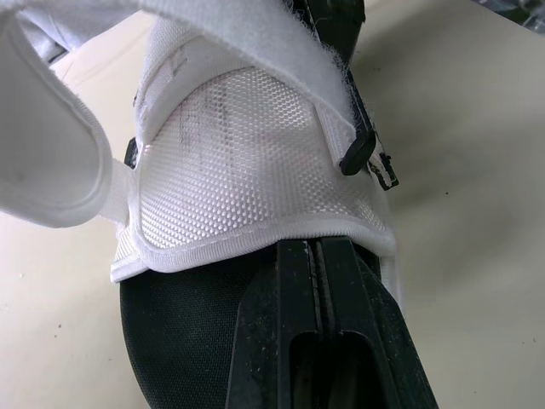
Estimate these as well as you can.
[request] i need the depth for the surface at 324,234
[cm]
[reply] Somewhere near 7.9 cm.
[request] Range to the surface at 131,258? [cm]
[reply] Roughly 11.5 cm from the viewpoint.
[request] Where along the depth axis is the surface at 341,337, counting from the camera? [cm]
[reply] Its depth is about 5.9 cm.
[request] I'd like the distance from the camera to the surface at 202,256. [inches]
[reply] Estimated at 3.5 in.
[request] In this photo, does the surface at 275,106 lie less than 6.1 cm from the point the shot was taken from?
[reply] No.
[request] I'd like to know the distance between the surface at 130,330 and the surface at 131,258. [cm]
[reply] approx 2.3 cm
